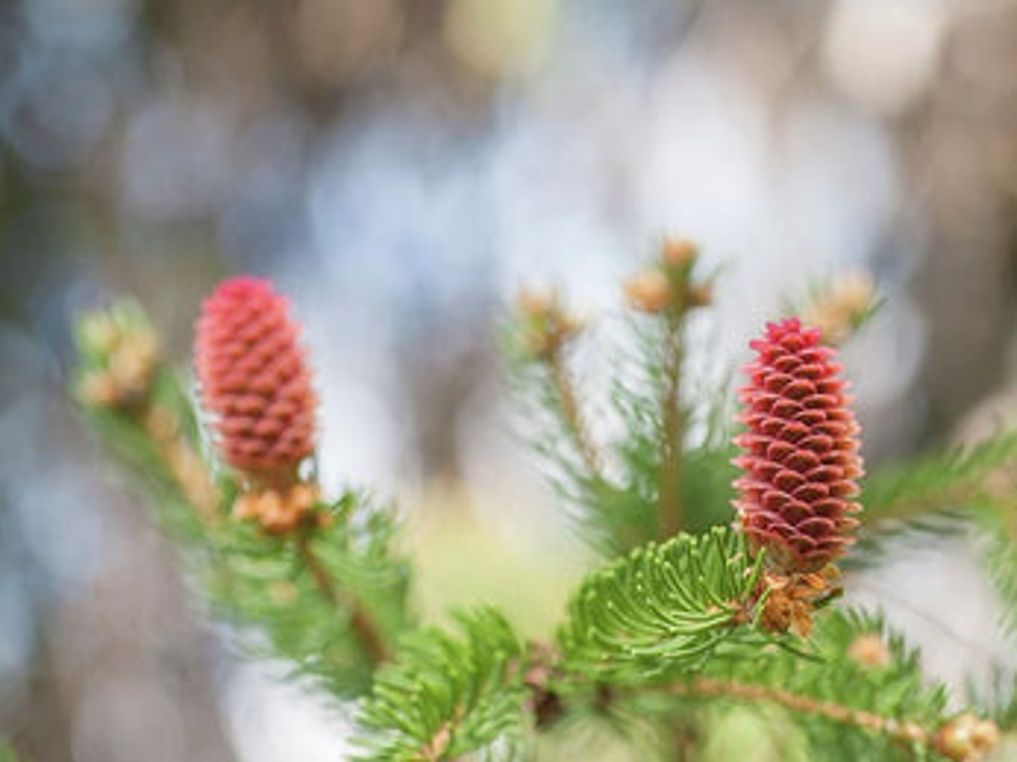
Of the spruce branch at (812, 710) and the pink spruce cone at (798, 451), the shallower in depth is the pink spruce cone.
